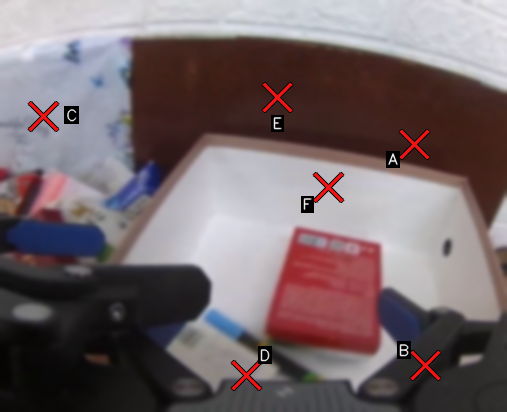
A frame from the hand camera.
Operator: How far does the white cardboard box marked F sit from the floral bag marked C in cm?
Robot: 42.2 centimeters
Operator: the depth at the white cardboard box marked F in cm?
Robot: 36.6 centimeters
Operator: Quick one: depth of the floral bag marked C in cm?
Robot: 40.8 centimeters
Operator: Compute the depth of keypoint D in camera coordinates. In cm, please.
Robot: 25.1 centimeters
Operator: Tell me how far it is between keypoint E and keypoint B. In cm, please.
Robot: 32.4 centimeters
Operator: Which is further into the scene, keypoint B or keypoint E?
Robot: keypoint E
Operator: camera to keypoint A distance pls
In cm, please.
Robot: 33.9 centimeters
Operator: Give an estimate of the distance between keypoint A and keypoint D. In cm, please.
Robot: 29.9 centimeters
